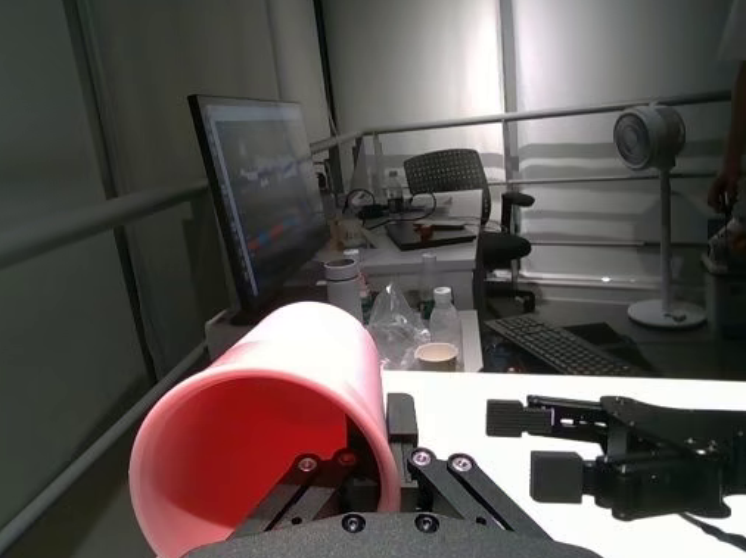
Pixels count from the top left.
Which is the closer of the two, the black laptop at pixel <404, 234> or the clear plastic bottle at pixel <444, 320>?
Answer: The clear plastic bottle
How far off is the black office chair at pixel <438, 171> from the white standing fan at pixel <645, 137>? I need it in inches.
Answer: 36 in
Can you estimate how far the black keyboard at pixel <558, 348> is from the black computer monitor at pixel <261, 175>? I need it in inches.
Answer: 27 in
